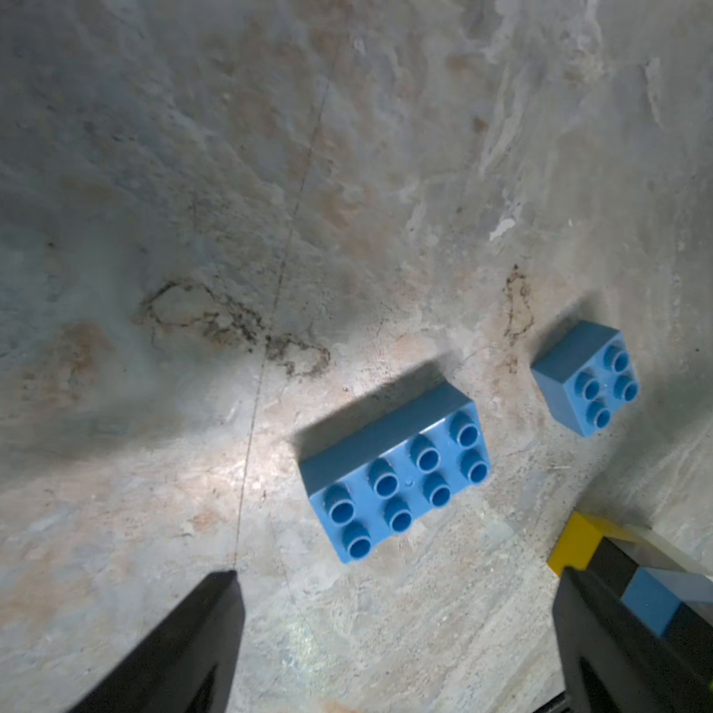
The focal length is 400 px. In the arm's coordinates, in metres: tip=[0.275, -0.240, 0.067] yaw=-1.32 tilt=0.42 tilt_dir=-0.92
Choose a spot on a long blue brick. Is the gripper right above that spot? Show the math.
Long blue brick: pixel (395, 472)
Where the gripper would land: (351, 495)
Gap right in the picture ≈ 0.015 m
Gap up in the picture ≈ 0.005 m
Picture right, in the arm's axes = (cos(yaw), sin(yaw)) = (cos(-1.32), sin(-1.32)) = (0.248, -0.969)
Picture up, in the arm's axes = (-sin(yaw), cos(yaw)) = (0.969, 0.248)
Move = gap right · picture right + gap up · picture up = 0.015 · (0.248, -0.969) + 0.005 · (0.969, 0.248) = (0.009, -0.013) m
Target = tip + move = (0.275, -0.240) + (0.009, -0.013) = (0.284, -0.253) m
Length of the move = √(0.009² + (-0.013)²) = 0.016 m
Lined up (within 0.02 m)? 0.016 < 0.02, so yes
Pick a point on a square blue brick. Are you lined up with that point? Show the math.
Square blue brick: pixel (586, 375)
Where the gripper would land: (351, 495)
Gap right in the picture ≈ 0.094 m
Gap up in the picture ≈ 0.025 m
Picture right, in the arm's axes = (cos(yaw), sin(yaw)) = (cos(-1.32), sin(-1.32)) = (0.248, -0.969)
Picture up, in the arm's axes = (-sin(yaw), cos(yaw)) = (0.969, 0.248)
Move = gap right · picture right + gap up · picture up = 0.094 · (0.248, -0.969) + 0.025 · (0.969, 0.248) = (0.048, -0.085) m
Target = tip + move = (0.275, -0.240) + (0.048, -0.085) = (0.323, -0.325) m
Length of the move = √(0.048² + (-0.085)²) = 0.098 m
Lined up (within 0.02 m)? 0.098 ≥ 0.02, so no
